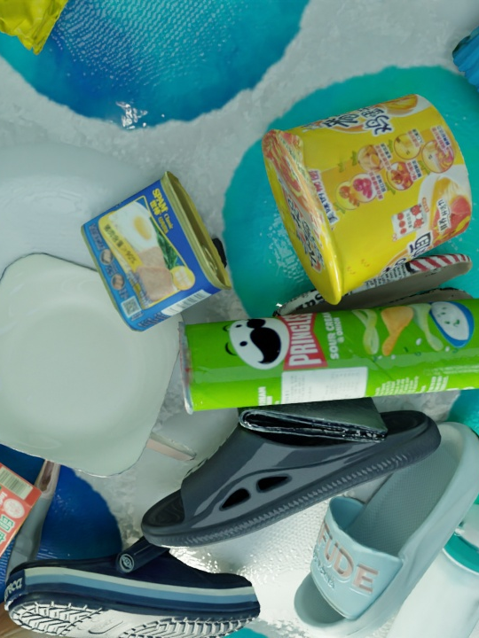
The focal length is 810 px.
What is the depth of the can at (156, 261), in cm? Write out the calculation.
Opposite edges: (127, 198), (184, 311)
Real size across the view ≈ 10.0 cm
Size in the image = √((184 − 127)² + (311 − 198)²) = 127 px
Depth = focal length × real size ÷ size in the image = 810 × 10.0 ÷ 127 = 63.8 cm
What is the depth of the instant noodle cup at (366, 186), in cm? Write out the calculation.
Opposite edges: (284, 226), (463, 158)
Real size across the view ≈ 14.0 cm
Size in the image = √((463 − 284)² + (226 − 158)²) = 191 px
Depth = focal length × real size ÷ size in the image = 810 × 14.0 ÷ 191 = 59.4 cm
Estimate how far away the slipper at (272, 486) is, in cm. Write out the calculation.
Opposite edges: (141, 532), (421, 413)
Real size across the view ≈ 26.5 cm
Size in the image = √((421 − 141)² + (532 − 413)²) = 304 px
Depth = focal length × real size ÷ size in the image = 810 × 26.5 ÷ 304 = 70.6 cm
